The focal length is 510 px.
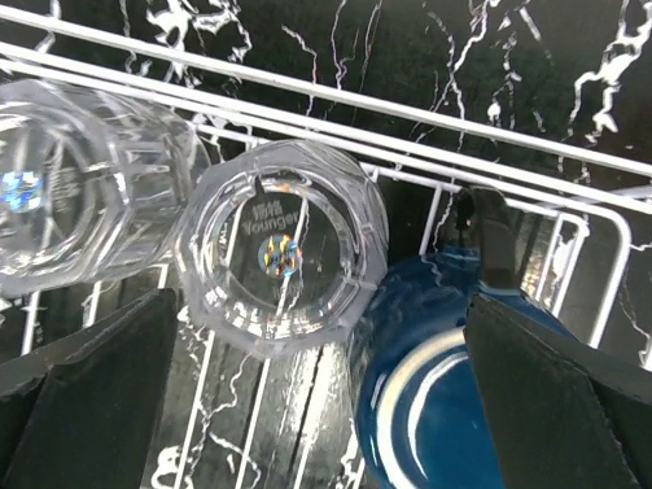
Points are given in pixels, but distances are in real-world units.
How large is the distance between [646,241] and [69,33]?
313mm

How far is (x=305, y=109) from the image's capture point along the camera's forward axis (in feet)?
0.829

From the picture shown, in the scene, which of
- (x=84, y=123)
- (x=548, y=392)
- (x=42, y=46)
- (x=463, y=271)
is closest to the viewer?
(x=548, y=392)

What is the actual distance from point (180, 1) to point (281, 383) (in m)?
0.202

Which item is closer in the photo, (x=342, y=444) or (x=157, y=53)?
(x=157, y=53)

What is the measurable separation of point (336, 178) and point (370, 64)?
0.121 metres

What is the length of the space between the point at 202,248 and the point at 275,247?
0.074 ft

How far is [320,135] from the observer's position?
0.251 meters

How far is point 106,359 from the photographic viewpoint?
104mm

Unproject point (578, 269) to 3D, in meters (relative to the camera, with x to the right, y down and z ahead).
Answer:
(0.134, 0.013, 0.269)

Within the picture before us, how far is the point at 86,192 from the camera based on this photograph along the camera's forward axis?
155 millimetres

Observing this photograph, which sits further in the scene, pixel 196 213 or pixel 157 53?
pixel 157 53

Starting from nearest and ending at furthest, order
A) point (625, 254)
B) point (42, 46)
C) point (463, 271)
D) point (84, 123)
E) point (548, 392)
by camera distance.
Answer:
1. point (548, 392)
2. point (84, 123)
3. point (463, 271)
4. point (42, 46)
5. point (625, 254)

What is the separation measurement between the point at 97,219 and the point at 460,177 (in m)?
0.175

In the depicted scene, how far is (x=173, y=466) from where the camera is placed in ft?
0.935

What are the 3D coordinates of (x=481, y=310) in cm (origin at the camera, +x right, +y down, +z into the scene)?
(4.1, 1.8, 13.5)

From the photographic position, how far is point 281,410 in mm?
280

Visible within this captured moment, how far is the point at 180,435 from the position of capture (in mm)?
282

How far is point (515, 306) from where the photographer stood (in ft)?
0.538

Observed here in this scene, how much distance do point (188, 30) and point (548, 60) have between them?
179 millimetres

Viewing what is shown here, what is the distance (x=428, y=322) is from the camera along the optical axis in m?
0.164

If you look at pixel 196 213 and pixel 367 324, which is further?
pixel 367 324

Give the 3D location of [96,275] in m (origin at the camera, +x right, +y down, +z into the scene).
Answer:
(-0.073, 0.010, 0.160)
